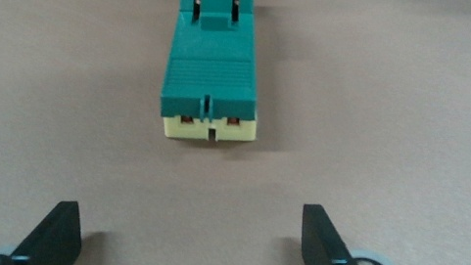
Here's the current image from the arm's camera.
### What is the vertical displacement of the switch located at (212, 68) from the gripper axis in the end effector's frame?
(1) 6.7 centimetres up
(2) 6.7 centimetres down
(1)

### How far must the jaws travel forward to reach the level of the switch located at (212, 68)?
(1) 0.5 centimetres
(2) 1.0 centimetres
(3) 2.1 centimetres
(3)

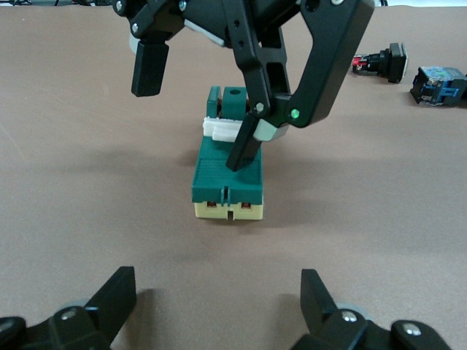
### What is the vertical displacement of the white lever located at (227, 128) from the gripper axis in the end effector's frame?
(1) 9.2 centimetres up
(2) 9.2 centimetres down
(1)

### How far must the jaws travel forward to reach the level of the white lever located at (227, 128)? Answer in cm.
2.6 centimetres.

